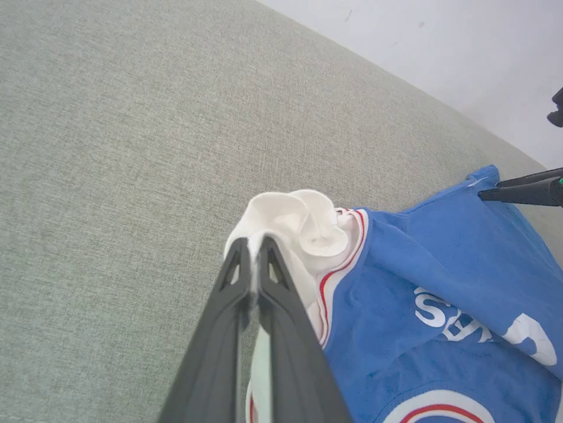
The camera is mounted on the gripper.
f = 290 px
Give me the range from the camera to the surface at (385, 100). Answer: Roughly 34.4 cm.
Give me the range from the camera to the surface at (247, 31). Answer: Roughly 30.4 cm.
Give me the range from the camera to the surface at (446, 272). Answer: Roughly 21.5 cm.
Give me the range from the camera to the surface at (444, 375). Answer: Roughly 22.2 cm.
